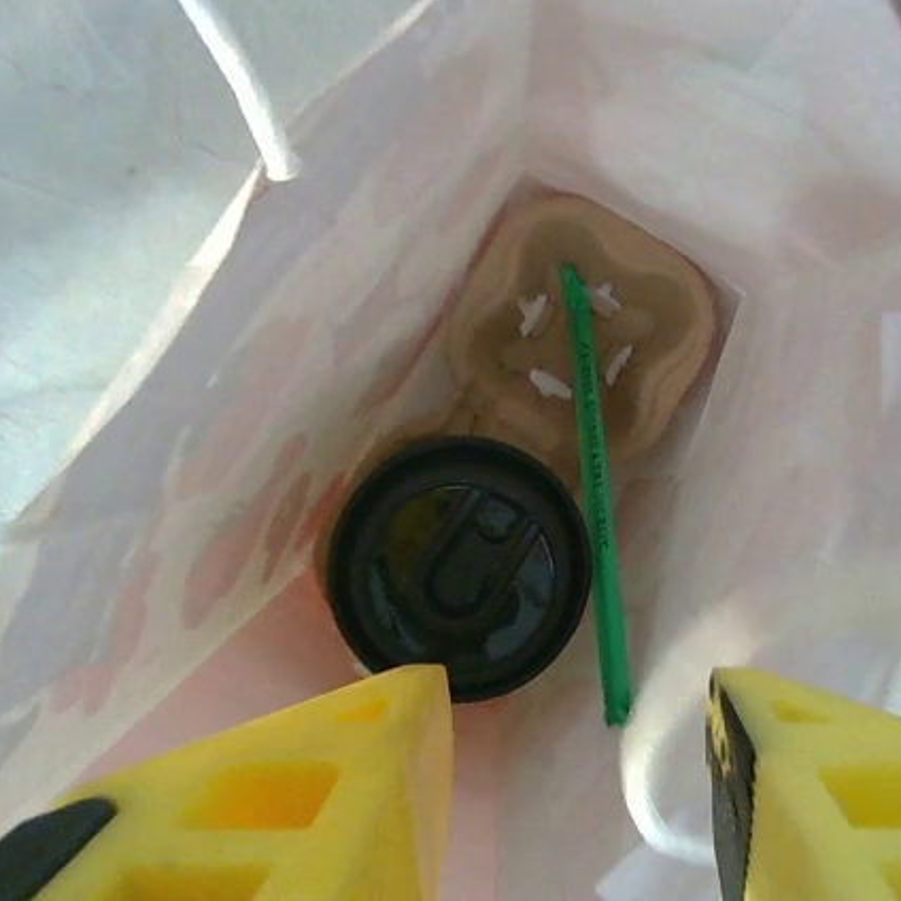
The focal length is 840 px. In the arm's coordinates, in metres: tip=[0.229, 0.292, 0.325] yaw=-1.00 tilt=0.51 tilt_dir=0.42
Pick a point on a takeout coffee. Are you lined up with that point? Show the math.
Takeout coffee: at (460, 566)
Where the gripper would land: (529, 528)
Gap right in the image ≈ -0.023 m
Gap up in the image ≈ -0.011 m
Image right, in the arm's axes = (cos(yaw), sin(yaw)) = (cos(-1.00), sin(-1.00)) = (0.540, -0.841)
Image up, in the arm's axes = (-sin(yaw), cos(yaw)) = (0.841, 0.540)
Move = gap right * image right + gap up * image up = -0.023 * (0.540, -0.841) + (-0.011) * (0.841, 0.540) = (-0.022, 0.013) m
Target = tip + move = (0.229, 0.292) + (-0.022, 0.013) = (0.207, 0.305) m
Length of the move = sqrt((-0.022)^2 + 0.013^2) = 0.026 m
Lined up (within 0.02 m)? 0.026 >= 0.02, so no
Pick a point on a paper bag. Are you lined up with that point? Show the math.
Paper bag: at (808, 200)
Where the gripper would land: (529, 528)
Gap right in the image ≈ 0.076 m
Gap up in the image ≈ 0.094 m
Image right, in the arm's axes = (cos(yaw), sin(yaw)) = (cos(-1.00), sin(-1.00)) = (0.540, -0.841)
Image up, in the arm's axes = (-sin(yaw), cos(yaw)) = (0.841, 0.540)
Move = gap right * image right + gap up * image up = 0.076 * (0.540, -0.841) + 0.094 * (0.841, 0.540) = (0.120, -0.013) m
Target = tip + move = (0.229, 0.292) + (0.120, -0.013) = (0.349, 0.279) m
Length of the move = sqrt(0.120^2 + (-0.013)^2) = 0.121 m
Lined up (within 0.02 m)? 0.121 >= 0.02, so no
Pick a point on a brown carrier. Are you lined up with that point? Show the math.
Brown carrier: at (640, 296)
Where the gripper would land: (529, 528)
Gap right in the image ≈ 0.055 m
Gap up in the image ≈ 0.094 m
Image right, in the arm's axes = (cos(yaw), sin(yaw)) = (cos(-1.00), sin(-1.00)) = (0.540, -0.841)
Image up, in the arm's axes = (-sin(yaw), cos(yaw)) = (0.841, 0.540)
Move = gap right * image right + gap up * image up = 0.055 * (0.540, -0.841) + 0.094 * (0.841, 0.540) = (0.109, 0.005) m
Target = tip + move = (0.229, 0.292) + (0.109, 0.005) = (0.338, 0.297) m
Length of the move = sqrt(0.109^2 + 0.005^2) = 0.109 m
Lined up (within 0.02 m)? 0.109 >= 0.02, so no
